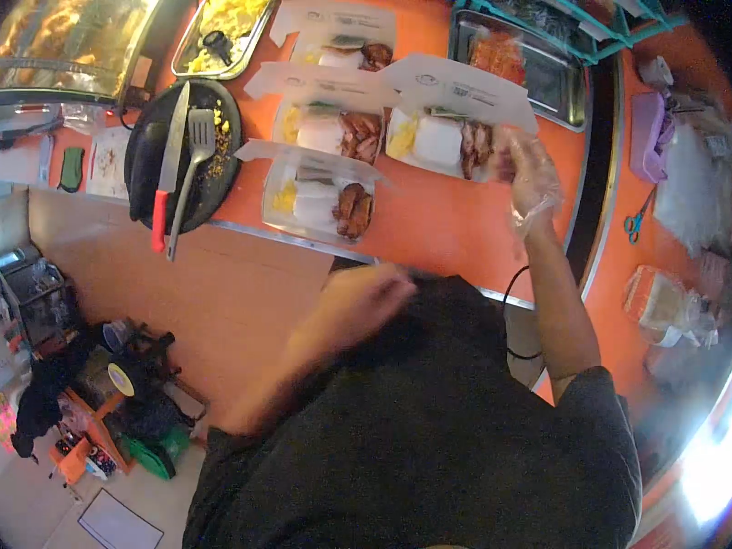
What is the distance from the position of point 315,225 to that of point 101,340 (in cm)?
263.1

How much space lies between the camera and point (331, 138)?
443mm

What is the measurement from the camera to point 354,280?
30.3cm

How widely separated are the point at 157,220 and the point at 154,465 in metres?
2.497

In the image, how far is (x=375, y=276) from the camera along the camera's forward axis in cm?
30.4

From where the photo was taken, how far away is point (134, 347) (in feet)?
5.125

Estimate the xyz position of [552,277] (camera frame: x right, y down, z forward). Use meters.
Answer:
(0.236, 0.002, 0.297)

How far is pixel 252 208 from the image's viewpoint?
49.8cm

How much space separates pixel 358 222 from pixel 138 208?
0.476 metres

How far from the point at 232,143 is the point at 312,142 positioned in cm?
15.7

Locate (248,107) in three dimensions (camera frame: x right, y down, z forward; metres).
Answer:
(-0.229, -0.338, 0.456)

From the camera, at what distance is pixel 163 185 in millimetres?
443

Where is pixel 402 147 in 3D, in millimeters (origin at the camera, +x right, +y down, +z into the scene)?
(67, -224, 460)

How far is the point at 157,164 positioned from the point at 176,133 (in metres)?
0.079

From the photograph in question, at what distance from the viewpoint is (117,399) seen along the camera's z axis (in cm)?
132.9

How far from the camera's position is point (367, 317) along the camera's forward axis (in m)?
0.299

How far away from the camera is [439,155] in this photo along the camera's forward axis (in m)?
0.453
